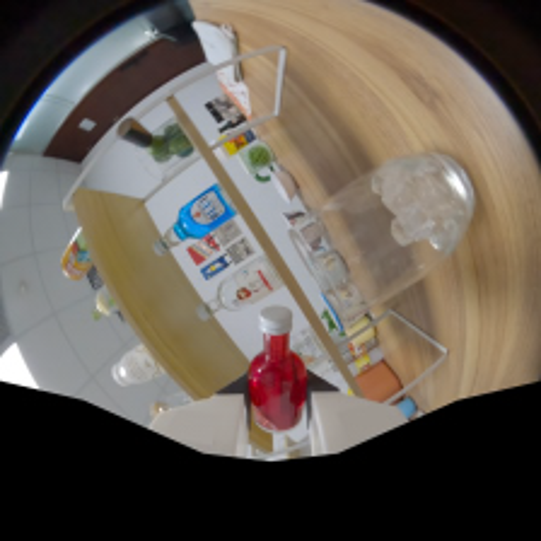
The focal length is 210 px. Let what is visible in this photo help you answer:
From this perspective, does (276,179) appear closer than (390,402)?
No

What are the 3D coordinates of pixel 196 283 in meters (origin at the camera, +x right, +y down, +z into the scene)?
(-0.759, 0.121, 2.082)

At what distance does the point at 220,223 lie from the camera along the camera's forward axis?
0.201m

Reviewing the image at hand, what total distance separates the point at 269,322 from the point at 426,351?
1.253 ft

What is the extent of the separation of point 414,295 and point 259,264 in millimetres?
250

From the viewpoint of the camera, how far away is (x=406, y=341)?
1.277 ft

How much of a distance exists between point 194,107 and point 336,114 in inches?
96.53

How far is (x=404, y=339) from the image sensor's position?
396 millimetres

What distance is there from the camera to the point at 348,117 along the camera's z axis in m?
0.172

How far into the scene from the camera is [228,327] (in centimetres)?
217.2

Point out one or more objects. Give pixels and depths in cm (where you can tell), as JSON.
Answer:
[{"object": "blue bottle", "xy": [199, 216], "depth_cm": 18.5}, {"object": "wooden table", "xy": [399, 85]}, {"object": "red bottle", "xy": [278, 385], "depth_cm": 9.7}]

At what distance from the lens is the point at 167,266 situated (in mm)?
329

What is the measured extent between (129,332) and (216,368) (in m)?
2.076

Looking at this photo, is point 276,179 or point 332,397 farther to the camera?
point 276,179

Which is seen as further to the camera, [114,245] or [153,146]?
[114,245]

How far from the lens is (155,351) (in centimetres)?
19.7

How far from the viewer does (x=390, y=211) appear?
8.5cm

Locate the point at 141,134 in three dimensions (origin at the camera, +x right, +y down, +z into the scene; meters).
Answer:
(-0.112, -0.120, 0.126)
